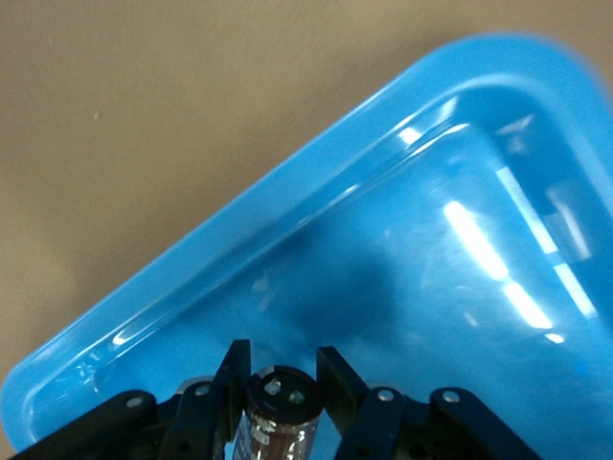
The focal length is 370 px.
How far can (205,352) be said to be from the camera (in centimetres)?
17.1

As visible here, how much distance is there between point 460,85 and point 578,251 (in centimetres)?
8.1

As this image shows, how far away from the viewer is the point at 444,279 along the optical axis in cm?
15.1

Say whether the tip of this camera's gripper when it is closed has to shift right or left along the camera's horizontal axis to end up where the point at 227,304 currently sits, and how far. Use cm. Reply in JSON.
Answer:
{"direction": "left", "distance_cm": 2.6}

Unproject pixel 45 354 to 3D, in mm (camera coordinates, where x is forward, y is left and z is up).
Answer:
(145, 104, -47)

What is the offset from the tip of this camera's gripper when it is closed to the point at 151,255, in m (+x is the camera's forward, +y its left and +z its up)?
(0.001, 0.060, 0.053)

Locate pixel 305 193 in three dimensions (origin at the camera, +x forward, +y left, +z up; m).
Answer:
(0.117, 0.001, 0.013)

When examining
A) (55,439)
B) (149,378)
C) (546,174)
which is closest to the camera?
(55,439)

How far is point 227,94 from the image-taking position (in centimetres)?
14.5

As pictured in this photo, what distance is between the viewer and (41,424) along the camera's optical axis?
16.2 centimetres

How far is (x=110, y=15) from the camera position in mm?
143

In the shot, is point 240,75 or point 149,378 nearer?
point 240,75

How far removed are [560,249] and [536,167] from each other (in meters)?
0.037

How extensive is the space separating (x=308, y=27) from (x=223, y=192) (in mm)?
71

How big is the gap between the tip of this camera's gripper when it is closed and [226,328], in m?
0.034

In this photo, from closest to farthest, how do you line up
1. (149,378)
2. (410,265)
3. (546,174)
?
(546,174) < (410,265) < (149,378)

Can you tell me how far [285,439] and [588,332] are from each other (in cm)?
12.7

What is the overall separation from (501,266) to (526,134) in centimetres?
5.3

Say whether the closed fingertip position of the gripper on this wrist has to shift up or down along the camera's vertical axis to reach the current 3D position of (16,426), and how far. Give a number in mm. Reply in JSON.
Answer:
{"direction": "down", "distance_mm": 21}

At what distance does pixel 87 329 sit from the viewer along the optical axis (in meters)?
0.140

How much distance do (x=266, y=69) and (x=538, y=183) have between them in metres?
0.108

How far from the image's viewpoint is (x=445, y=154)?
0.453 feet

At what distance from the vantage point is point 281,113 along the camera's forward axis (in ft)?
0.472

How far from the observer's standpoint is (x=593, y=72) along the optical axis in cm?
12.8

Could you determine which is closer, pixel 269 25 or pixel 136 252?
pixel 269 25

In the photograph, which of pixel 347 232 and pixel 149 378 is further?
pixel 149 378

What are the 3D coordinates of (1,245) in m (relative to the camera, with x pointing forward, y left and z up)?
(0.175, 0.146, -0.006)
